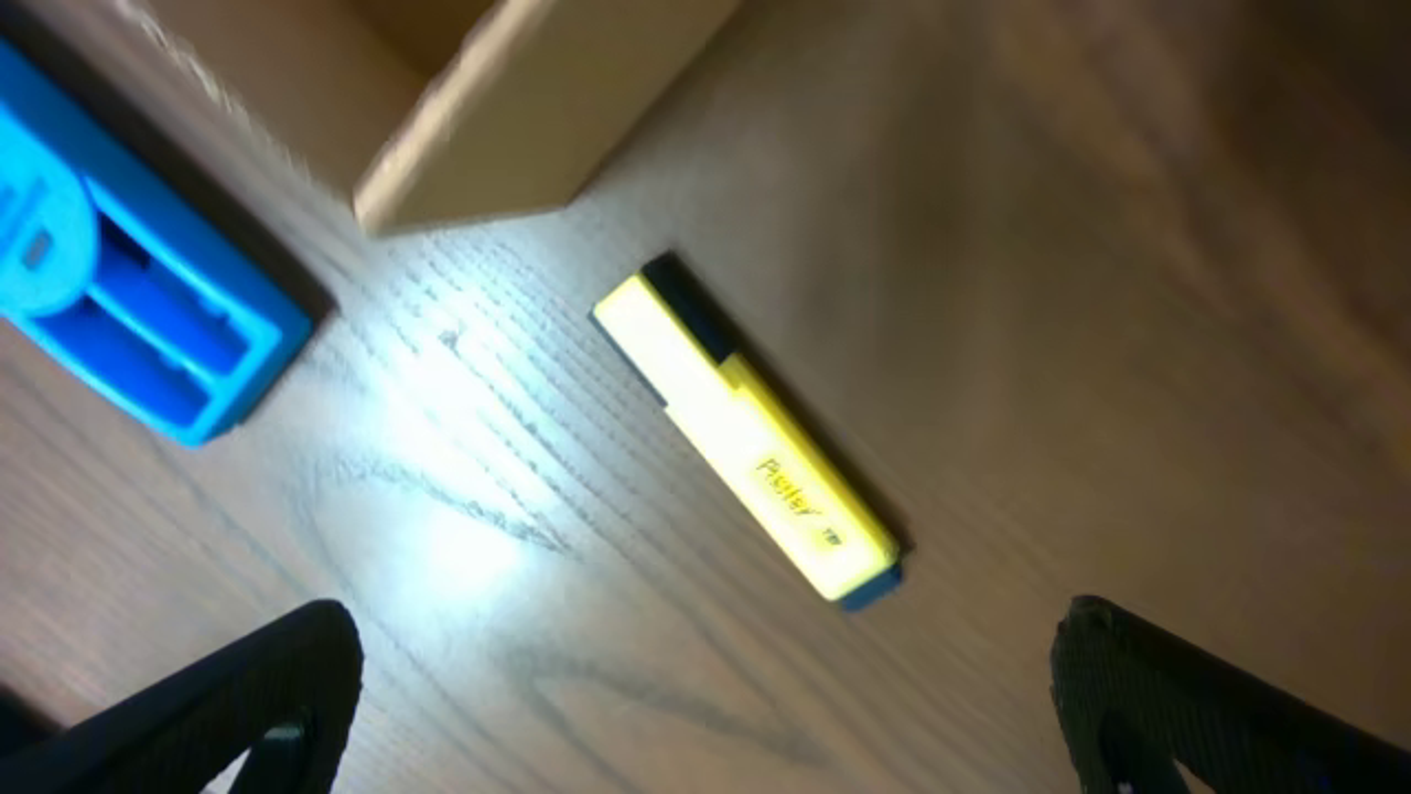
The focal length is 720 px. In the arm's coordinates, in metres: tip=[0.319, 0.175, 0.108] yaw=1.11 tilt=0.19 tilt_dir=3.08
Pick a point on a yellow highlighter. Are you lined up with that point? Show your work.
Yellow highlighter: pixel (669, 331)
Going straight down, the gripper lands at: (729, 424)
Gap right in the image ~ -0.016 m
Gap up in the image ~ 0.026 m
Image right, in the arm's axes = (cos(yaw), sin(yaw)) = (cos(1.11), sin(1.11)) = (0.445, 0.896)
Image up, in the arm's axes = (-sin(yaw), cos(yaw)) = (-0.896, 0.445)
Move = gap right * image right + gap up * image up = -0.016 * (0.445, 0.896) + 0.026 * (-0.896, 0.445) = (-0.030, -0.003) m
Target = tip + move = (0.319, 0.175) + (-0.030, -0.003) = (0.289, 0.172) m
Length of the move = sqrt((-0.030)**2 + (-0.003)**2) = 0.030 m
Lined up (within 0.02 m)? 0.030 >= 0.02, so no
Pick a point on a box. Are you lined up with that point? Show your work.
Box: pixel (453, 106)
Going straight down, the gripper lands at: (729, 424)
Gap right in the image ~ -0.033 m
Gap up in the image ~ 0.071 m
Image right, in the arm's axes = (cos(yaw), sin(yaw)) = (cos(1.11), sin(1.11)) = (0.445, 0.896)
Image up, in the arm's axes = (-sin(yaw), cos(yaw)) = (-0.896, 0.445)
Move = gap right * image right + gap up * image up = -0.033 * (0.445, 0.896) + 0.071 * (-0.896, 0.445) = (-0.078, 0.002) m
Target = tip + move = (0.319, 0.175) + (-0.078, 0.002) = (0.241, 0.177) m
Length of the move = sqrt((-0.078)**2 + 0.002**2) = 0.078 m
Lined up (within 0.02 m)? 0.078 >= 0.02, so no
